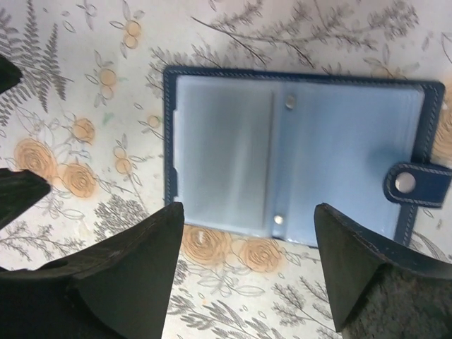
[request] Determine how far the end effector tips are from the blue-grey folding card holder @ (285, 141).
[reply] 5.0 centimeters.
